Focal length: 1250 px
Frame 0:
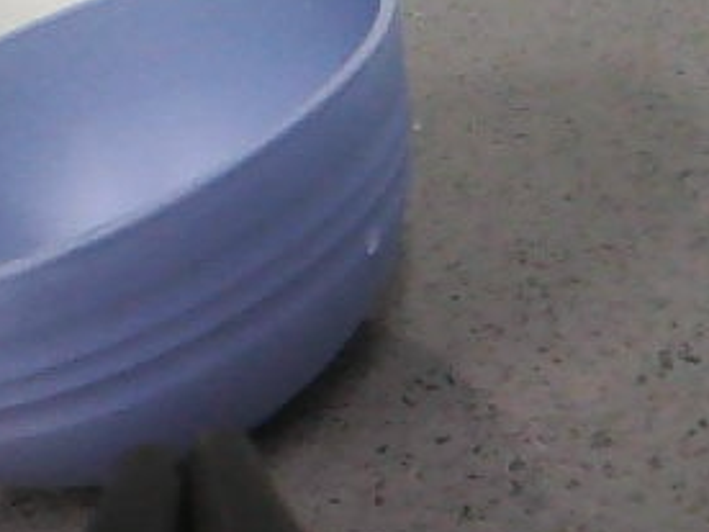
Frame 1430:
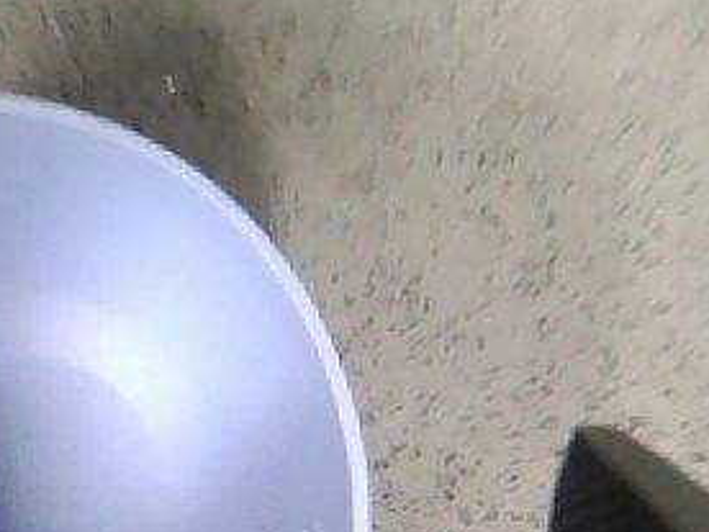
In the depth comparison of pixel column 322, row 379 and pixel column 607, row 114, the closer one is pixel column 322, row 379.
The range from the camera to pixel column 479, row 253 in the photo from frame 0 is 30 cm.
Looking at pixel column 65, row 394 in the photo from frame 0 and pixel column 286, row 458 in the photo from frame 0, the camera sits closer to pixel column 65, row 394 in the photo from frame 0.
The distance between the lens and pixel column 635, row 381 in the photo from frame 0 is 25 cm.
